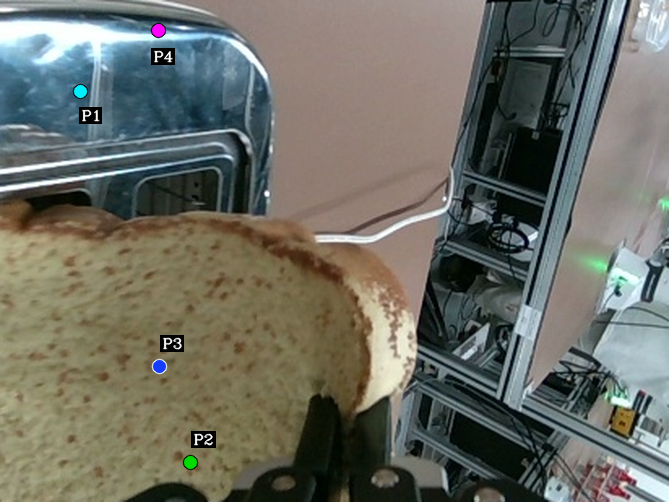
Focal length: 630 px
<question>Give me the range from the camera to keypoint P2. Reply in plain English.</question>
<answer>The estimated depth of keypoint P2 from the camera is 0.177 meters.</answer>
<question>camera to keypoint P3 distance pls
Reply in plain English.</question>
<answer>Judging by eye, keypoint P3 is 0.171 meters from the camera.</answer>
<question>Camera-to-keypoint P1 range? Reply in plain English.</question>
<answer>Measured from the camera, keypoint P1 is 0.180 meters away.</answer>
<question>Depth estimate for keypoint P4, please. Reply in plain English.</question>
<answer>From the lens, keypoint P4 is about 0.195 meters away.</answer>
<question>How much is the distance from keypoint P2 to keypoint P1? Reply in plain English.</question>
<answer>Straight-line distance, keypoint P2 to keypoint P1: 0.107 meters.</answer>
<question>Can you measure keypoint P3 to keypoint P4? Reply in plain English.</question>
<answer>As the crow flies, keypoint P3 to keypoint P4 is 0.102 meters.</answer>
